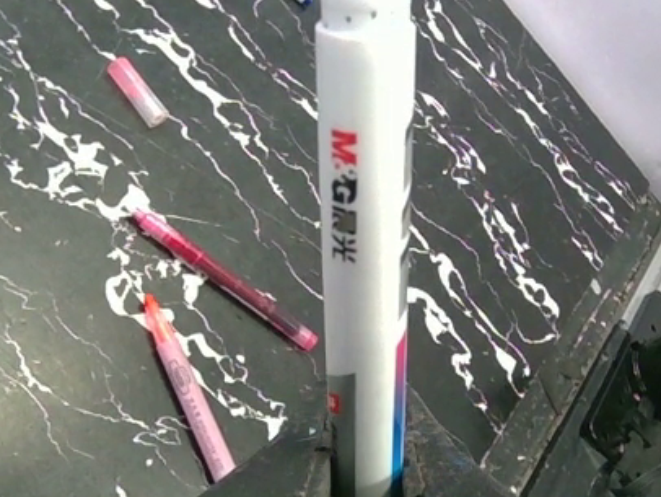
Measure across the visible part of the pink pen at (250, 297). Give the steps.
True size ≈ 11.5 cm
Edges: (135, 212), (315, 345)
Apparent size = sqrt((315 - 135)^2 + (345 - 212)^2) = 224 px
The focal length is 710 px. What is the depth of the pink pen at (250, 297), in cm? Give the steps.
Distance from the camera = focal length * true size / apparent size = 710 * 11.5 / 224 = 36.5 cm
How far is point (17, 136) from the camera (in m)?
0.338
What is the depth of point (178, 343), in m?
0.335
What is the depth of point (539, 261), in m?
0.552
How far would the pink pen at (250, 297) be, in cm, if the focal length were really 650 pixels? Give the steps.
Distance from the camera = focal length * true size / apparent size = 650 * 11.5 / 224 = 33.4 cm
